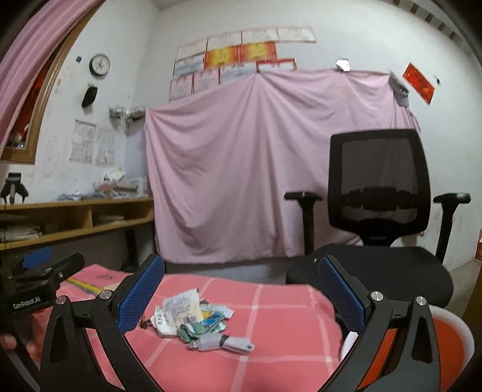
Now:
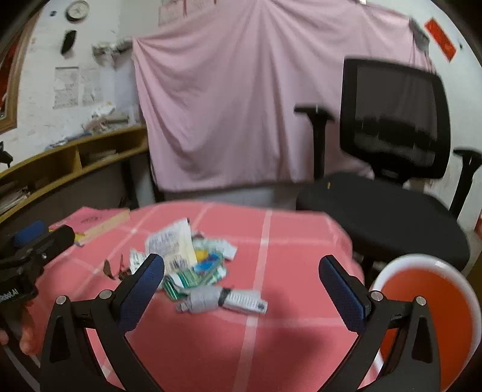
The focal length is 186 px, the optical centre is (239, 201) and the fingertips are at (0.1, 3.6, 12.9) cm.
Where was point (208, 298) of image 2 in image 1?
[213, 340]
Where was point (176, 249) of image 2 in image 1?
[188, 309]
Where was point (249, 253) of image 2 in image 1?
[243, 315]
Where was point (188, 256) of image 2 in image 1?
[197, 314]
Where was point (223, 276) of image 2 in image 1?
[223, 329]
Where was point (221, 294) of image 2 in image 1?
[221, 338]
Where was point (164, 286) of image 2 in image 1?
[179, 333]
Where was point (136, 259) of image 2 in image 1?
[159, 312]
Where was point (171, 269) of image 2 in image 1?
[184, 322]
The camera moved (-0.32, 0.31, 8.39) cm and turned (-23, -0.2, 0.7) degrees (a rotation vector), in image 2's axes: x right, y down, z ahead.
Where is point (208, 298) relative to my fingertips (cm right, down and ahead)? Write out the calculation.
Match in image 1: (213, 340)
Lens distortion: too large to triangulate
Depth by eye ≈ 13.9 cm
Right of the camera ≈ -2.5 cm
Down from the camera ≈ 8.1 cm
Offset = (right, down, depth) - fingertips = (-2.5, 8.1, 13.9) - (0.1, 3.6, 12.9) = (-2.6, 4.5, 1.0) cm
Would closing now pinch that exact spot? no
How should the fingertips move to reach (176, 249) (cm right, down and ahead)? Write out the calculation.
Match in image 1: (188, 309)
Lens distortion: too large to triangulate
Depth by eye ≈ 19.2 cm
Right of the camera ≈ -6.9 cm
Down from the camera ≈ 5.3 cm
Offset = (right, down, depth) - fingertips = (-6.9, 5.3, 19.2) - (0.1, 3.6, 12.9) = (-7.0, 1.7, 6.3) cm
Would closing now pinch that exact spot? no
